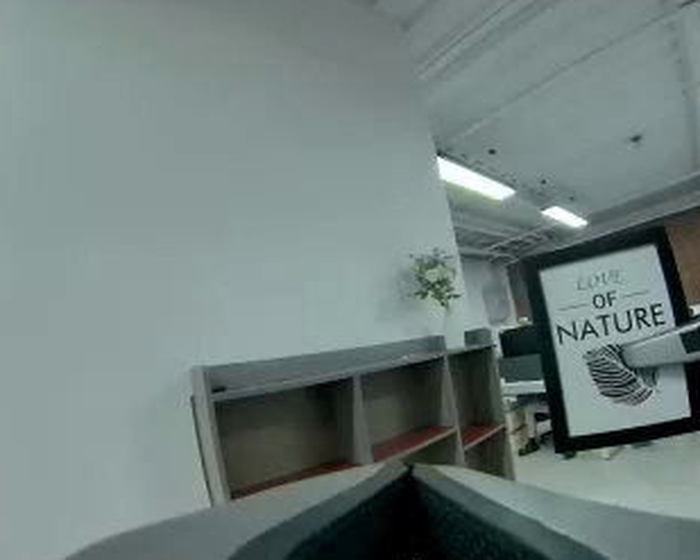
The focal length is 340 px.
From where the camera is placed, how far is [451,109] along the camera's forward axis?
232.9 cm

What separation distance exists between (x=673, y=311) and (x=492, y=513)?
32.1 centimetres

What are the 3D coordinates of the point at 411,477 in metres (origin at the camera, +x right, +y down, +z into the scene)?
(0.018, 0.063, 0.098)

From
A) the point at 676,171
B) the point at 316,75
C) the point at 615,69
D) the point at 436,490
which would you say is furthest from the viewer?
the point at 676,171

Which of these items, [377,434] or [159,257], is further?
[377,434]

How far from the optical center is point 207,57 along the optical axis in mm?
878

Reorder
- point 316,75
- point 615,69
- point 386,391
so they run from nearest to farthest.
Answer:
point 386,391 → point 316,75 → point 615,69

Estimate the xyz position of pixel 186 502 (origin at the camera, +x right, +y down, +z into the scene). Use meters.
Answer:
(-0.338, 0.430, 0.588)

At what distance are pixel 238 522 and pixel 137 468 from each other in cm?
68.6

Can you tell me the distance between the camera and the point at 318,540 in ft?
0.22

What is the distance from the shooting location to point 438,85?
2090mm

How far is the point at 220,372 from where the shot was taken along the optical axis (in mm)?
694

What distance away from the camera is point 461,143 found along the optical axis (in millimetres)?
2772

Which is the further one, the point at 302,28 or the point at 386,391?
the point at 302,28

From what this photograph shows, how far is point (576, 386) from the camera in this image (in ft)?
0.93

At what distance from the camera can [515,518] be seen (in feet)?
0.21

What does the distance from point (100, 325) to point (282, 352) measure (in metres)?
0.38

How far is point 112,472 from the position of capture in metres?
0.54

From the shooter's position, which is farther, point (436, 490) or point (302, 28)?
point (302, 28)

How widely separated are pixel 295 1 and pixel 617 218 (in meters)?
4.97

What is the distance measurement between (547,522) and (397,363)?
76.5 centimetres

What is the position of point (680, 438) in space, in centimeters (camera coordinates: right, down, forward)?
(284.5, 139.3, 196.3)

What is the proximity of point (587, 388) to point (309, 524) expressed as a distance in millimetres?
320
